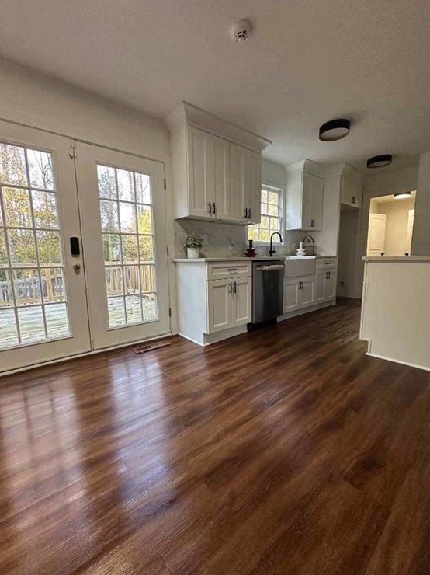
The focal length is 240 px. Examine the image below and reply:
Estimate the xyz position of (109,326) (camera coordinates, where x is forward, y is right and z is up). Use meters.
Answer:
(2.61, -1.13, -0.42)

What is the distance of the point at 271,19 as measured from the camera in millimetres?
1628

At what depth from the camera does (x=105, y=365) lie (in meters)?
2.27

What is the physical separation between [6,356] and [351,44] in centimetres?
368

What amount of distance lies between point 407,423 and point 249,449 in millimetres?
995

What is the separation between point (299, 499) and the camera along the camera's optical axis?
3.31ft

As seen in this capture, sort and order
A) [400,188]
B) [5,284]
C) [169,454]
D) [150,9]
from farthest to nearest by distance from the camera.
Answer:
[400,188]
[5,284]
[150,9]
[169,454]

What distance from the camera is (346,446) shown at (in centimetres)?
129

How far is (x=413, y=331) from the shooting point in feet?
7.09

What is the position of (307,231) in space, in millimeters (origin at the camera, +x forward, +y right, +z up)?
(4827, 1826, 1083)

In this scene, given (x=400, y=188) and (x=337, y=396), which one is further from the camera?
(x=400, y=188)

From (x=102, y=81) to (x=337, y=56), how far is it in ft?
6.43

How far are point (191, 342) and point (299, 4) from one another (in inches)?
112

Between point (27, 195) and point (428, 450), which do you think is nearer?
point (428, 450)

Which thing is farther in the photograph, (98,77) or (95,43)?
(98,77)

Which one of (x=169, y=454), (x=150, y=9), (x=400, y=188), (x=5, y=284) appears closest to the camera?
(x=169, y=454)

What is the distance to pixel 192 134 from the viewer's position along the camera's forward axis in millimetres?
2667

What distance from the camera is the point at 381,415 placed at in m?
1.54

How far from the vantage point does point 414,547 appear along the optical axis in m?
0.84

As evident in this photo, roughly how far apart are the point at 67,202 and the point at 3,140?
0.59 m

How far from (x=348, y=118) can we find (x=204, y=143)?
1.68 meters

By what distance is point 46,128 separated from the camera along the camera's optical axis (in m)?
2.15

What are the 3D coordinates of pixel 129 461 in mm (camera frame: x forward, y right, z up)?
(1207, -426, -868)
